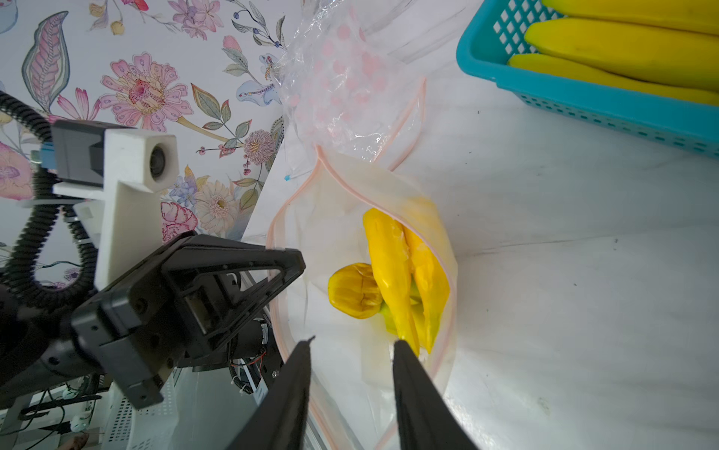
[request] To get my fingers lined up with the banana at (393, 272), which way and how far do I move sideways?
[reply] Something like 0.032 m right.
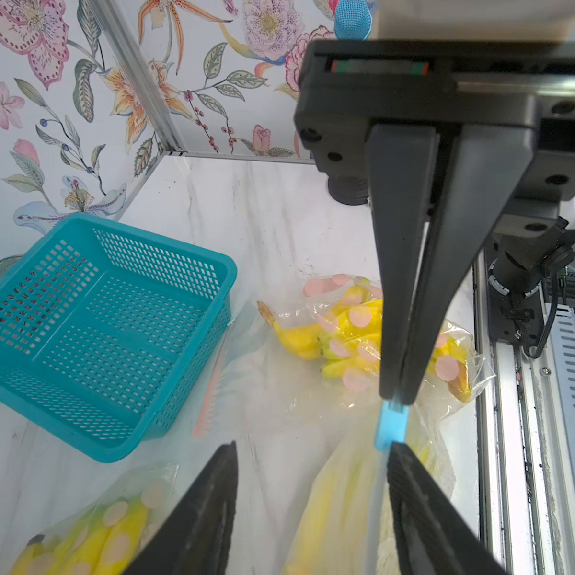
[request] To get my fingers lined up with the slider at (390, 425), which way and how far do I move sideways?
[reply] Something like 0.024 m right.
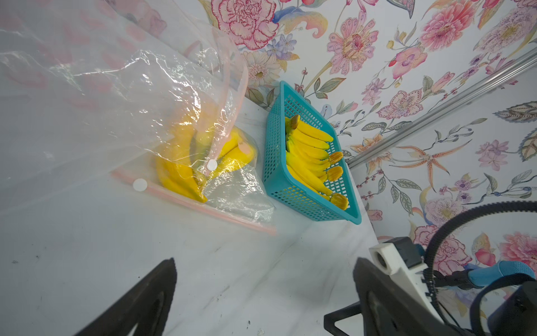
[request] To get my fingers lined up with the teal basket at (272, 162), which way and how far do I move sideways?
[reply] Something like 0.015 m right.
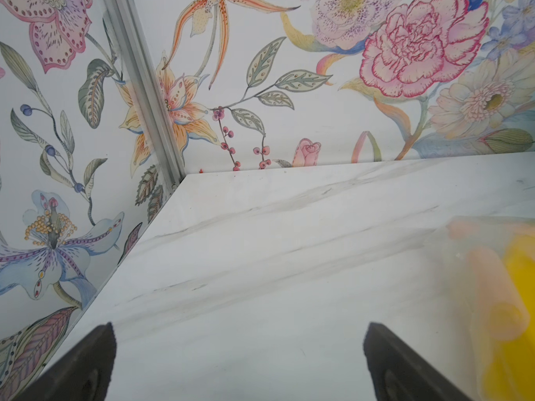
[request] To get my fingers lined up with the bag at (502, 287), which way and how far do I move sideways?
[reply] Something like 0.149 m right.
